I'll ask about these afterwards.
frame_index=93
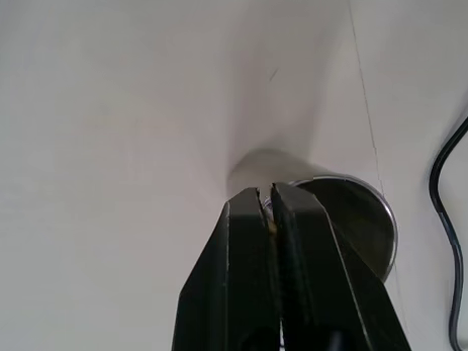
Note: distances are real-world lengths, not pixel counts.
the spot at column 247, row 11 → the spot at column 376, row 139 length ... 11.7 centimetres.
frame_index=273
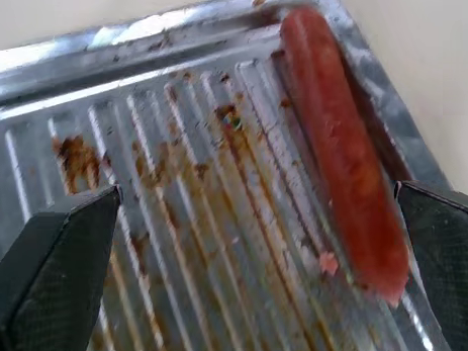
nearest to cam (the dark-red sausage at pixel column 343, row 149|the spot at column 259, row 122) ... The dark-red sausage at pixel column 343, row 149.
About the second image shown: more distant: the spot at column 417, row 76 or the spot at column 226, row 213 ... The spot at column 417, row 76.
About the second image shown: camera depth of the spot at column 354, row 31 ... 16.3 centimetres.
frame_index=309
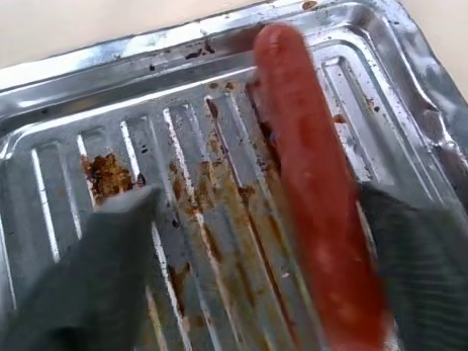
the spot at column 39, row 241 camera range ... 10.8 centimetres.
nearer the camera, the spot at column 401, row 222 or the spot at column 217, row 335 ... The spot at column 401, row 222.
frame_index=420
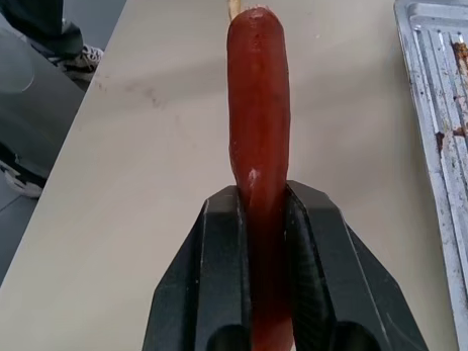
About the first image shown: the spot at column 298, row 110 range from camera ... 24.0 centimetres.
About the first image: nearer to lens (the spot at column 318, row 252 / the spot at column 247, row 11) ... The spot at column 318, row 252.
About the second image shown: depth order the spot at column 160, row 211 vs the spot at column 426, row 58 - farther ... The spot at column 426, row 58.
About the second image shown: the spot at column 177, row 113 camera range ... 14.9 centimetres.
